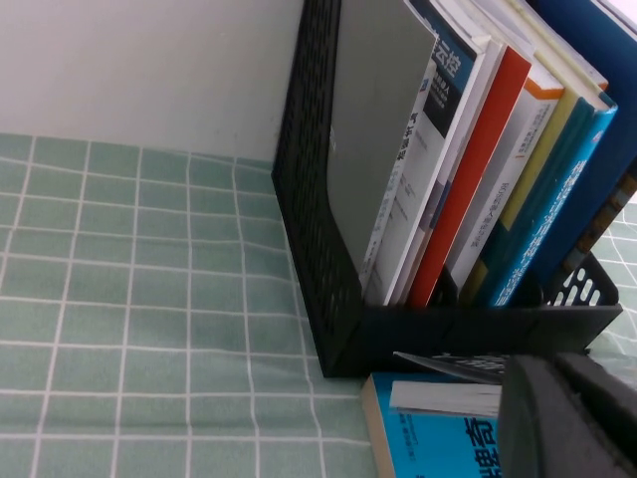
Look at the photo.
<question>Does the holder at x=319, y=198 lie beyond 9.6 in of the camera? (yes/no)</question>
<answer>yes</answer>
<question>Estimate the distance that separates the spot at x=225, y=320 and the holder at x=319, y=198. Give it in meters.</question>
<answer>0.132 m</answer>
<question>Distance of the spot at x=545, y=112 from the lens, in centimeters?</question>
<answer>37.6 cm</answer>
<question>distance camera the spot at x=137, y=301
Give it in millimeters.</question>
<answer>509 mm</answer>
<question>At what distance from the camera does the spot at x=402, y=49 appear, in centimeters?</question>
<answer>35.6 cm</answer>
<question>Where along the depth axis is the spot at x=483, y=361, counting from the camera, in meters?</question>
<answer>0.517 m</answer>
